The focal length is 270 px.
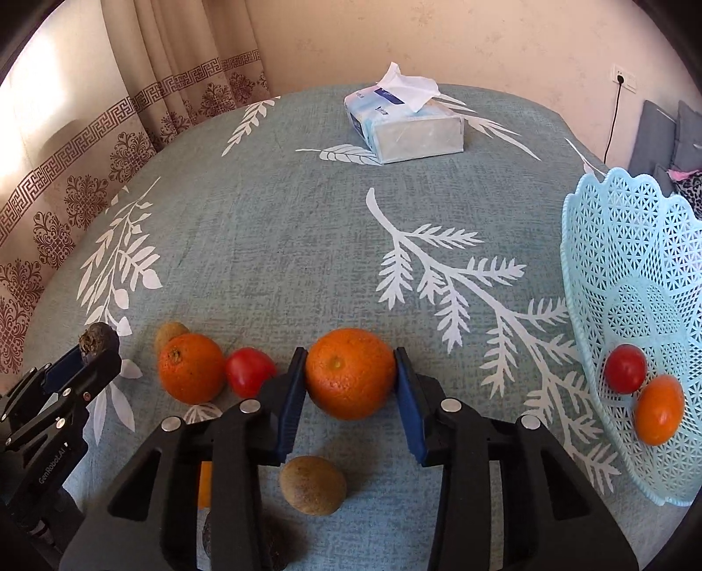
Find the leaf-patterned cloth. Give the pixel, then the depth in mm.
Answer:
[272,229], 201 mm

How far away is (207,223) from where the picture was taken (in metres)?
0.23

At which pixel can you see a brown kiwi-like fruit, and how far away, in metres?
[313, 484], 0.082 metres

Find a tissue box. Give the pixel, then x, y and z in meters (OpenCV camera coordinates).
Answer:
[406, 125], at (0.051, -0.141, 0.201)

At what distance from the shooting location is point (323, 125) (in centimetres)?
30.9

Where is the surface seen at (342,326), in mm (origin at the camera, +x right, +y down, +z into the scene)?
(-3, 20, 144)

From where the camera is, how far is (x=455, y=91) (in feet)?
1.03

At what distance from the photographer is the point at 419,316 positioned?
140 millimetres

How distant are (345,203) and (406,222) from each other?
52mm

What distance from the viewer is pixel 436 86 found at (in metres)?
0.18

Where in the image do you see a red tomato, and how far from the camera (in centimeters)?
(248, 371), 11.4 centimeters

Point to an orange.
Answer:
[658,409]

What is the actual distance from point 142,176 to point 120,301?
0.32m

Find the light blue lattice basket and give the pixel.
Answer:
(614,246)

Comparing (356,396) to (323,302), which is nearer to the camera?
(356,396)

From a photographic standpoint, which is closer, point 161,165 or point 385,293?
point 385,293

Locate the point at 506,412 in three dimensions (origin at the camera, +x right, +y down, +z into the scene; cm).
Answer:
(7.5, 5.9, 10.2)

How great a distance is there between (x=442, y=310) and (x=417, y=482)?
89 mm

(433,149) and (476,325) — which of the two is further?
(433,149)

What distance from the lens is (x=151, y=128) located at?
0.41m

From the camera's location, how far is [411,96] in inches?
8.09

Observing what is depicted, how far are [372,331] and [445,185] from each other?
13.7 cm

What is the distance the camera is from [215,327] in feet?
0.52
